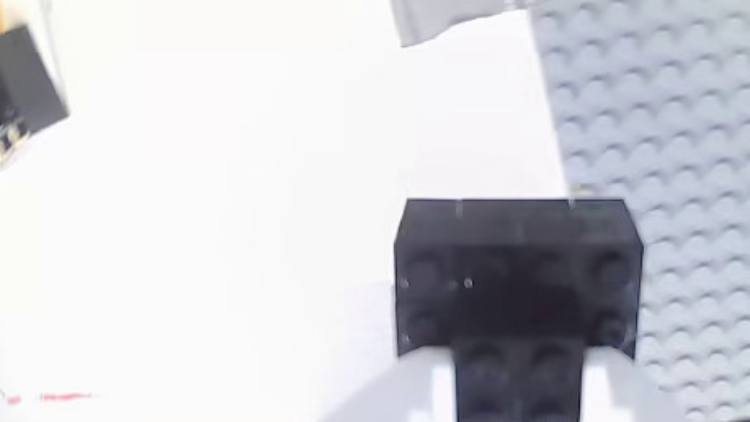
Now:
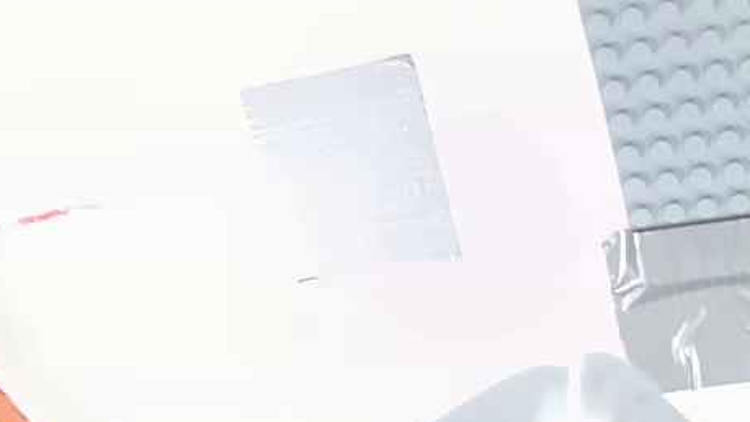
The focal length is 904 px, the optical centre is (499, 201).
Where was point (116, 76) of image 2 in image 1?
[131, 273]
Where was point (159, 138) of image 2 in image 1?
[180, 334]
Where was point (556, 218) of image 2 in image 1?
out of view
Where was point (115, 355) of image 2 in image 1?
out of view
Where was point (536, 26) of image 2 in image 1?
hidden
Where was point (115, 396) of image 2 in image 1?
out of view
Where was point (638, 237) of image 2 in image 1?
out of view
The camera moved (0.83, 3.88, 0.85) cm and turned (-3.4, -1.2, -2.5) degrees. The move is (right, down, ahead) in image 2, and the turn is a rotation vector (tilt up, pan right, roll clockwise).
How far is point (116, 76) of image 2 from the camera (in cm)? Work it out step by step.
Same point in image 1: (131, 273)
Lens distortion: too large to triangulate
Estimated depth ~ 23.7 cm
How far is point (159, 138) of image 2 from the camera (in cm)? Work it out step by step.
Same point in image 1: (180, 334)
Lens distortion: too large to triangulate
Estimated depth ~ 24.2 cm
